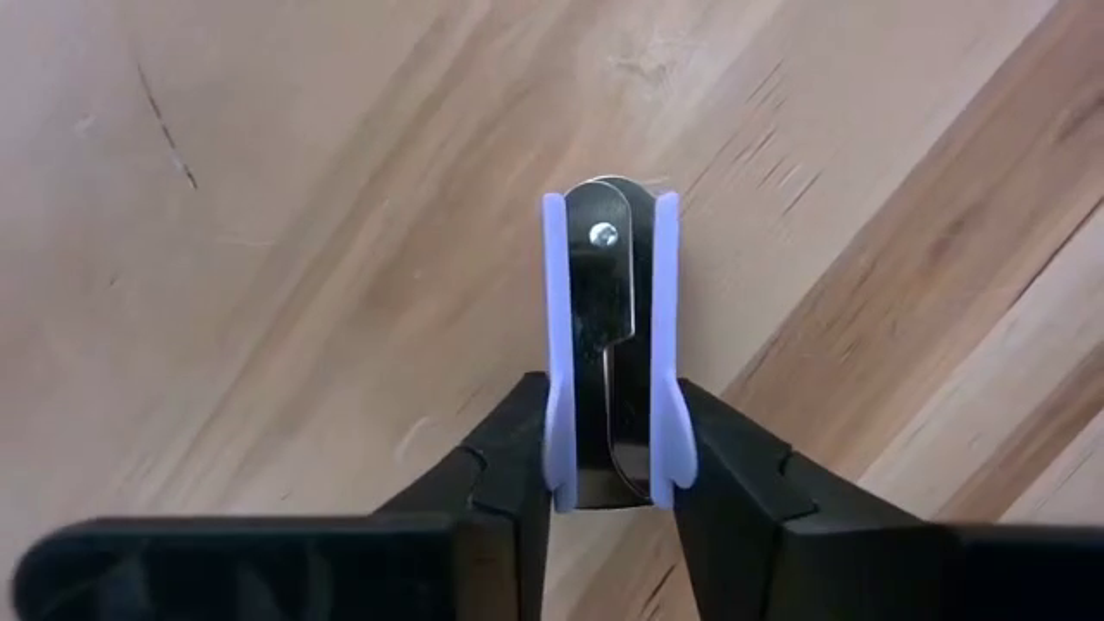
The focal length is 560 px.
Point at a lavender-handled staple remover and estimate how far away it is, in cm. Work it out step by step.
Pixel: (618, 433)
Opposite edges: (620, 178), (620, 506)
Size in the image = 506 - 178 = 328 px
Real size ≈ 5.6 cm
Distance = focal length × real size / size in the image = 560 × 5.6 / 328 = 9.6 cm
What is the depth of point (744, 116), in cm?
10.5
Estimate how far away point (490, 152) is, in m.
0.10
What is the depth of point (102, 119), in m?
0.09
